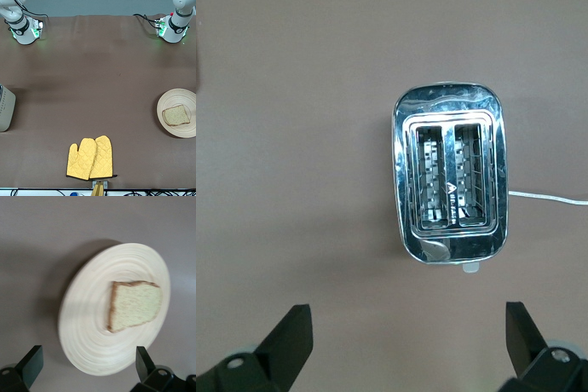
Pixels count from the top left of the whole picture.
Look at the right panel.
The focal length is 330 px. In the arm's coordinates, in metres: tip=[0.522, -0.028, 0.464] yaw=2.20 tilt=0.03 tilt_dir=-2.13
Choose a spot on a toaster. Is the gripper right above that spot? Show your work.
Toaster: pixel (450, 183)
Going straight down, the gripper lands at: (423, 213)
Offset right in the image ≈ 0.036 m
Offset up in the image ≈ 0.042 m
Image right, in the arm's axes = (cos(yaw), sin(yaw)) = (cos(2.20), sin(2.20)) = (-0.589, 0.808)
Image up, in the arm's axes = (-sin(yaw), cos(yaw)) = (-0.808, -0.589)
Move = offset right · image right + offset up · image up = 0.036 · (-0.589, 0.808) + 0.042 · (-0.808, -0.589) = (-0.055, 0.004) m
Goal = tip + move = (0.522, -0.028) + (-0.055, 0.004) = (0.467, -0.024) m
Length of the move = √((-0.055)² + 0.004²) = 0.055 m
Lined up (within 0.02 m)? 0.055 ≥ 0.02, so no
